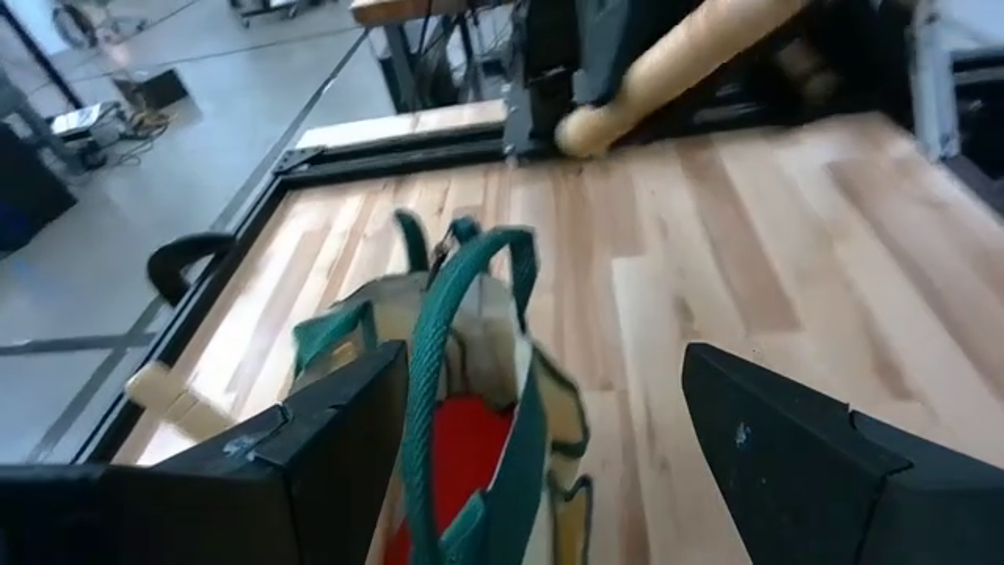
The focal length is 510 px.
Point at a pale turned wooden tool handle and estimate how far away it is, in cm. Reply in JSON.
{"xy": [695, 54], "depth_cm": 14.5}
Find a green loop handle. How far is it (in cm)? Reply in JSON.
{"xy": [461, 269], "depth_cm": 17.1}
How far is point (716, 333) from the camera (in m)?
0.394
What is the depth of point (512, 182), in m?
0.612
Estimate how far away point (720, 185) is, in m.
0.530
